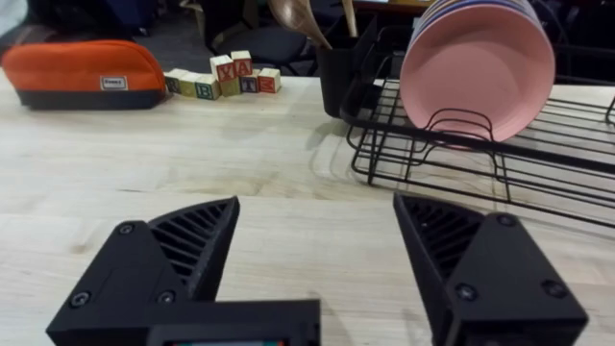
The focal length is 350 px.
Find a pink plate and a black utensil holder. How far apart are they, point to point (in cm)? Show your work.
Pink plate: pixel (479, 65), depth ≈ 44.2 cm
Black utensil holder: pixel (340, 61), depth ≈ 42.0 cm
Difference in the image plane ≈ 17.6 cm
Depth difference = 44.2 − 42.0 = 2.2 cm
Straight-line distance = √(difference in the image plane² + depth difference²) = √(17.6² + 2.2²) = 17.7 cm
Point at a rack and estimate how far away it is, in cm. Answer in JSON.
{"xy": [553, 161], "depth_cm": 31.4}
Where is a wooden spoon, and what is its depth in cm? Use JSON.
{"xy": [298, 17], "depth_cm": 37.7}
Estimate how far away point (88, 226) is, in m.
0.372
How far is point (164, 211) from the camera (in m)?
0.388
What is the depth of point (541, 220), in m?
0.380
